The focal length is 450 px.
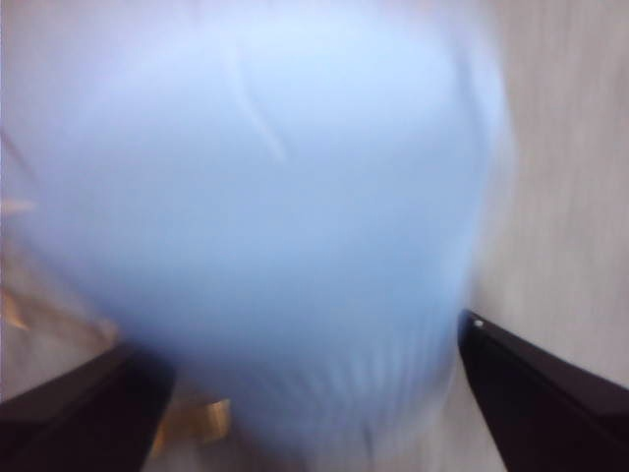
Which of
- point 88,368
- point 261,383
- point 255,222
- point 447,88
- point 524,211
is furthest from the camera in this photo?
point 447,88

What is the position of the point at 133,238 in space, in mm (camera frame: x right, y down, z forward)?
(-83, 1, 196)

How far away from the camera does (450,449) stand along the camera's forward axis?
6.67 inches

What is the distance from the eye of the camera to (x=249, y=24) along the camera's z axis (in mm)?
271

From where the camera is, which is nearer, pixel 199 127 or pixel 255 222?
pixel 255 222

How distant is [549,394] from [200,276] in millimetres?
137

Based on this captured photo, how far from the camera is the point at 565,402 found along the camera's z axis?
0.085m

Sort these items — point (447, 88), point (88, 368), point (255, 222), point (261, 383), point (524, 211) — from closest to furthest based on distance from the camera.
1. point (88, 368)
2. point (261, 383)
3. point (255, 222)
4. point (524, 211)
5. point (447, 88)

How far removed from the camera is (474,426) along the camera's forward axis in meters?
0.174

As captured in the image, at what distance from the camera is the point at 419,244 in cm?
21.1

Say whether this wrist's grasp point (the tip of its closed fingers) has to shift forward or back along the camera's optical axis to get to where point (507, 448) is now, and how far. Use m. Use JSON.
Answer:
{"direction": "back", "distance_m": 0.026}

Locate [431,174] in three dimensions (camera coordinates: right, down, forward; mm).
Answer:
(57, -32, 233)

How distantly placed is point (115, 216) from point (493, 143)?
0.648ft

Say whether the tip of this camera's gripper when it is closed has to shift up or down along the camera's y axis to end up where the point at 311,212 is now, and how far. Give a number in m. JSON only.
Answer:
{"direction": "up", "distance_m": 0.038}

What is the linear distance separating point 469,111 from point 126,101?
0.188 m

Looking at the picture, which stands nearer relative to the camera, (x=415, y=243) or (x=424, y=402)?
(x=424, y=402)

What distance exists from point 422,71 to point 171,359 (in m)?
0.221

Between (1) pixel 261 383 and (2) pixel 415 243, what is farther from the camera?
(2) pixel 415 243

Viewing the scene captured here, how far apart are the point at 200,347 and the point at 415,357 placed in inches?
3.39

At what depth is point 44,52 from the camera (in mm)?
250

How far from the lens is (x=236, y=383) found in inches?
6.77

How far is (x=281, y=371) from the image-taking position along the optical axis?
174mm

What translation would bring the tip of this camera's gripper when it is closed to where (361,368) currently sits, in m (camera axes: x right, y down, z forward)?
(0.016, 0.026, 0.045)

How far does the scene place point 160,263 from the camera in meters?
0.189

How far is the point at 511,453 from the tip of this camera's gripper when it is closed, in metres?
0.058

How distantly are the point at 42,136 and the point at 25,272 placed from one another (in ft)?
0.243

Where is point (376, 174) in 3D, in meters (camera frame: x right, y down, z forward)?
(0.028, -0.032, 0.229)
